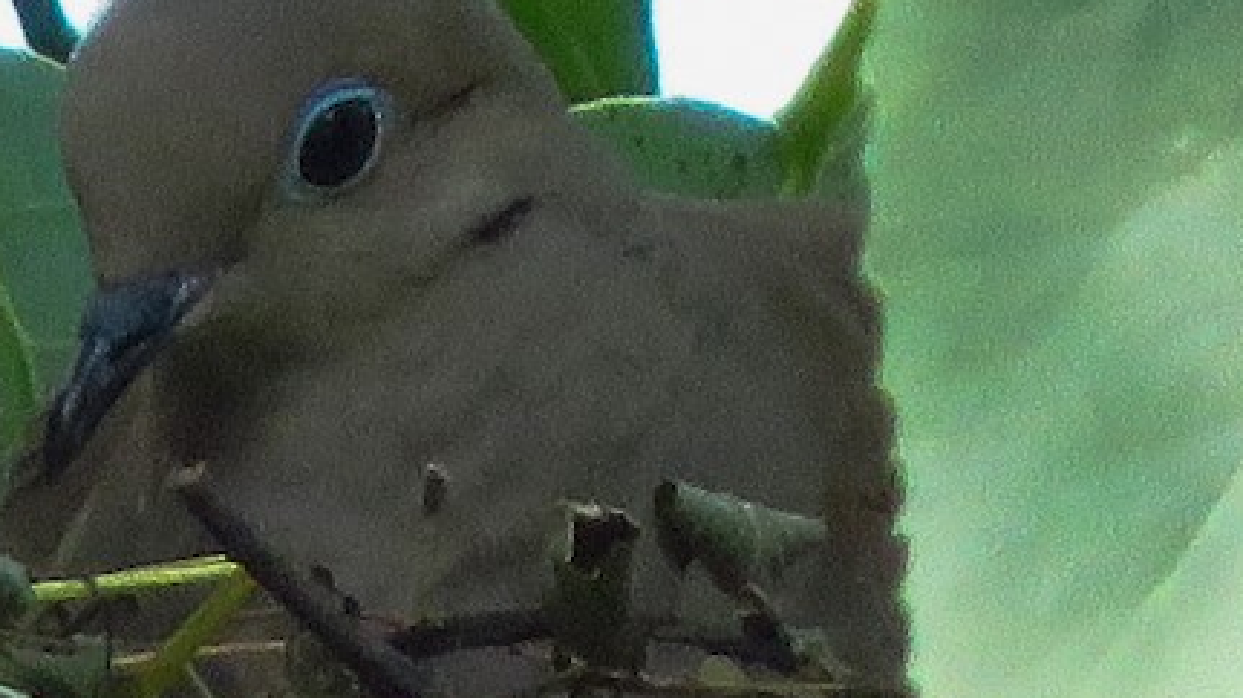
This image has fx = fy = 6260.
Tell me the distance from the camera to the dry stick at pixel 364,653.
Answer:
41.4 centimetres.
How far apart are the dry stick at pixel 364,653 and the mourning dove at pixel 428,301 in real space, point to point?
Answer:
11.6 centimetres or so.
